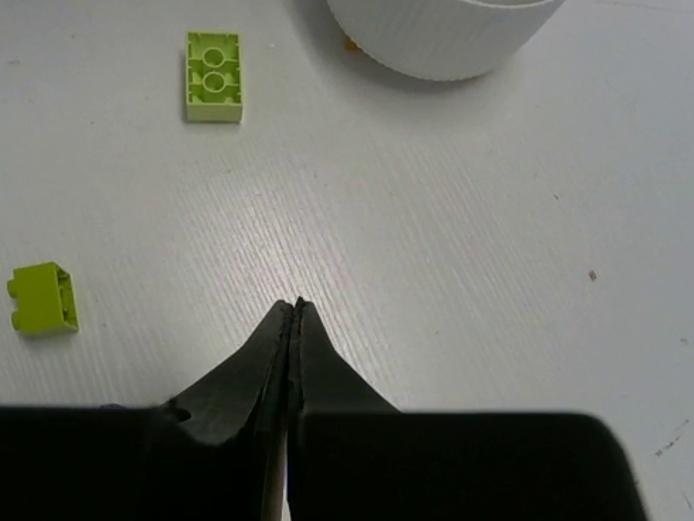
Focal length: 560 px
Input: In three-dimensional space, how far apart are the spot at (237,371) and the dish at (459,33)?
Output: About 25.7 centimeters, straight-line.
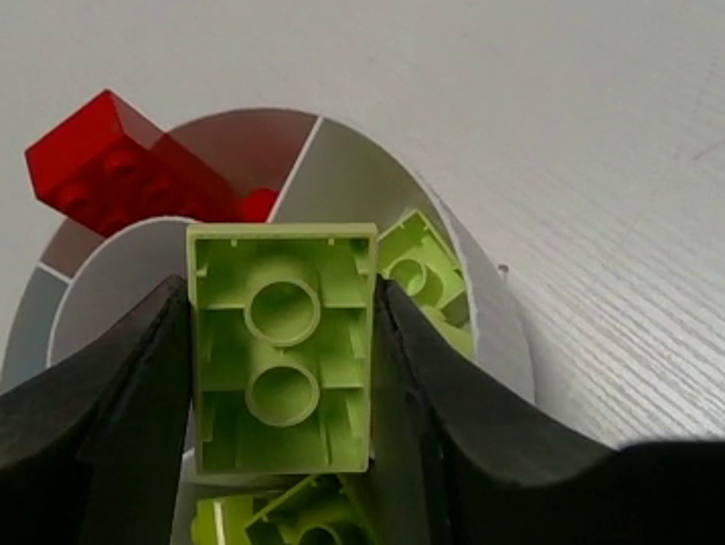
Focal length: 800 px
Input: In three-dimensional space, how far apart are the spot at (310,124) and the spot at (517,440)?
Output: About 15.7 centimeters, straight-line.
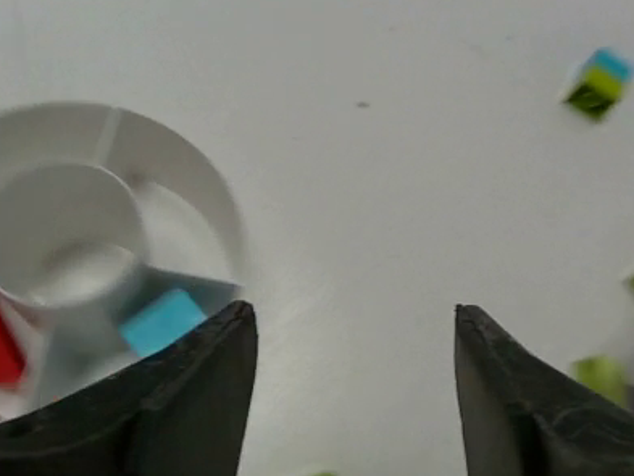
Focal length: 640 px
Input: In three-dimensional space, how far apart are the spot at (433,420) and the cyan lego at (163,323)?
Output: About 18.0 centimeters, straight-line.
